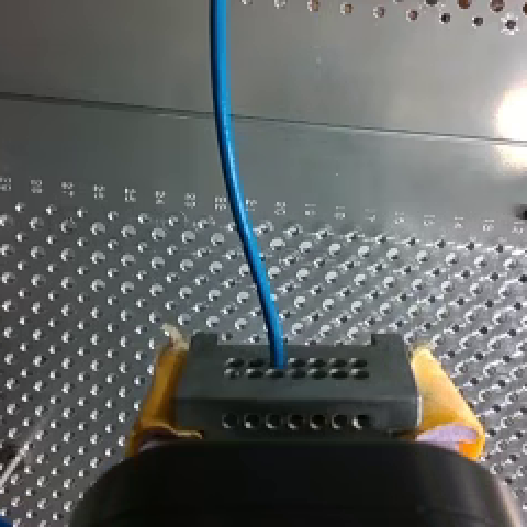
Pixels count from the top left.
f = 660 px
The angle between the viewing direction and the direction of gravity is 17°.
